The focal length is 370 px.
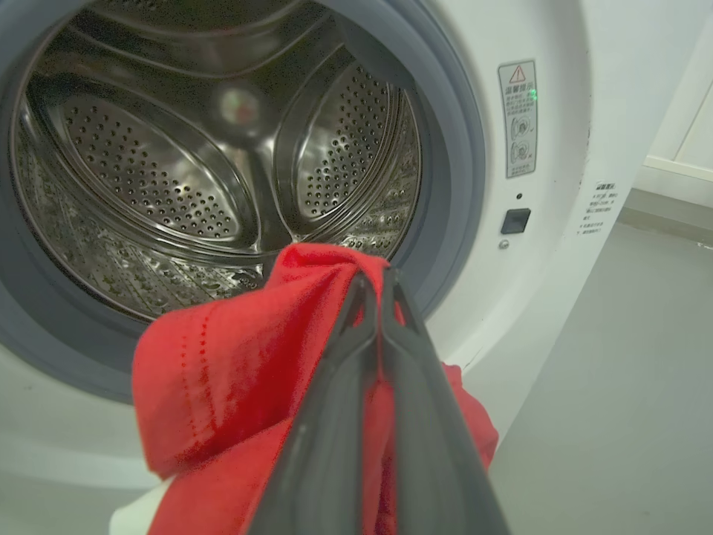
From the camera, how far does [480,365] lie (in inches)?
14.73

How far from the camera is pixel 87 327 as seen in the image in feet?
0.960

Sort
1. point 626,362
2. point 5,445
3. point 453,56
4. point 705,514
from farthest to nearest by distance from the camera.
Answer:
point 626,362 > point 705,514 > point 5,445 > point 453,56

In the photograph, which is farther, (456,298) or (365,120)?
(365,120)

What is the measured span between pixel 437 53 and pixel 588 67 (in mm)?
100

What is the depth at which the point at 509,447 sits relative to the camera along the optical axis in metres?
0.635

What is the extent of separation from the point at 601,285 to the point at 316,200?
2.910ft

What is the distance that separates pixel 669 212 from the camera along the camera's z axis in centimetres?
129.6

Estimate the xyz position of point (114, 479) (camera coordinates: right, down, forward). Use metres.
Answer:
(-0.209, 0.183, 0.327)

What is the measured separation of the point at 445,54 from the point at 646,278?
121.1cm

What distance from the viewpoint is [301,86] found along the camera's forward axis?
0.561m

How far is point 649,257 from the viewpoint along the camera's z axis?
1.152m

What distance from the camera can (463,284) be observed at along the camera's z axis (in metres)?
0.331

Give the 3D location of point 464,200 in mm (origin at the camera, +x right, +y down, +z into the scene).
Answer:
(81, -51, 269)

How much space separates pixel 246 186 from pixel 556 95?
514mm

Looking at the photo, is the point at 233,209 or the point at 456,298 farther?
the point at 233,209

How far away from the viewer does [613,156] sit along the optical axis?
10.18 inches

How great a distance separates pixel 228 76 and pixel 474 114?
1.395 ft

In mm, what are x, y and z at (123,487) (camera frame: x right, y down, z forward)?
(-203, 192, 330)

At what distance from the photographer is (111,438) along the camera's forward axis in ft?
1.047

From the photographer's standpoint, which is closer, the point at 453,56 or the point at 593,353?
the point at 453,56

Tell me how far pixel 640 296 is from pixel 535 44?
42.34 inches

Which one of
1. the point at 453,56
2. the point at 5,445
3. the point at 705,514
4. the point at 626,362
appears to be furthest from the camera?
the point at 626,362
